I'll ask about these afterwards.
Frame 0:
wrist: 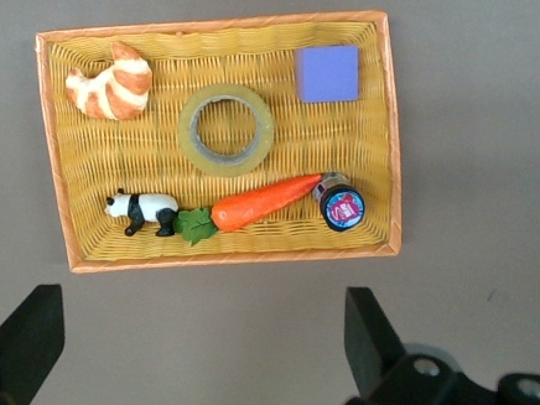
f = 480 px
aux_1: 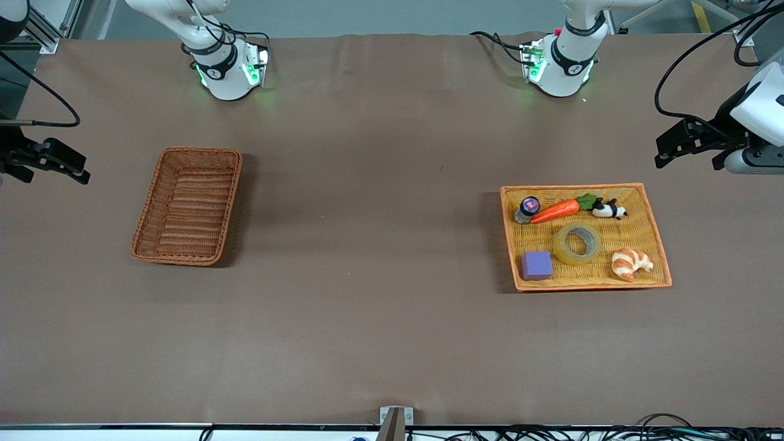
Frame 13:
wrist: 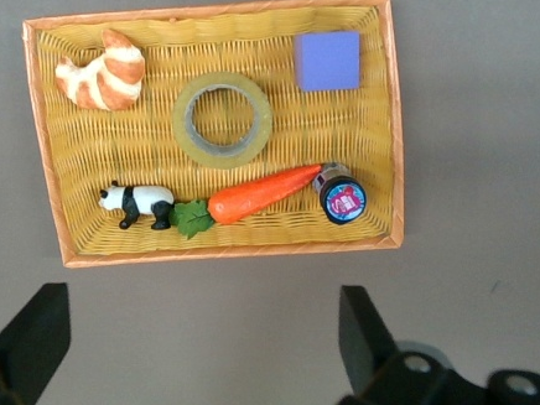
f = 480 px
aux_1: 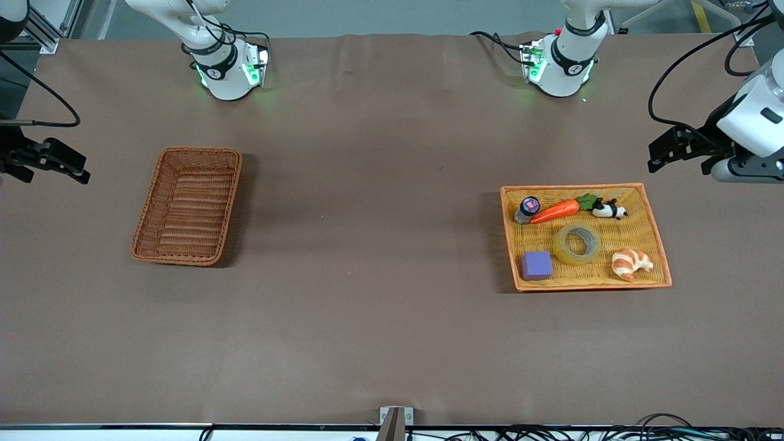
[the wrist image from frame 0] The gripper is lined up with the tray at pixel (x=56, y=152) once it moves 19.6 cm left and 0.6 cm up.
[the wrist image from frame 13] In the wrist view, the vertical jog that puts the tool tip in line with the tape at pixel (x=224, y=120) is 4.1 cm up.
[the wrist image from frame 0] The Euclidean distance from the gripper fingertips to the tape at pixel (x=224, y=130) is 44.7 cm.
